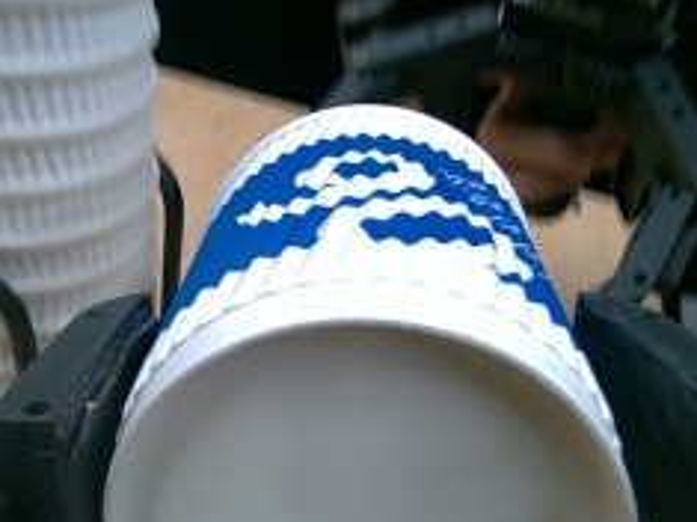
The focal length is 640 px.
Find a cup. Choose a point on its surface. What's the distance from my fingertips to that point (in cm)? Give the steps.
Where the fingertips would meet: at (352, 336), depth ≈ 11.2 cm
Cup: at (369, 502), depth ≈ 7.3 cm
Forward = object depth - fingertip depth = 7.3 - 11.2 = -3.9 cm
Right of the fingertips ≈ -0.2 cm
Down from the fingertips ≈ 1.7 cm
Straight-line distance = √(forward² + right² + down²) = √((-3.9)² + (-0.2)² + 1.7²) = 4.3 cm
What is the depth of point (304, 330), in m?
0.07
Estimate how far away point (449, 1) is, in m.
0.20
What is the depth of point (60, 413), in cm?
6.8
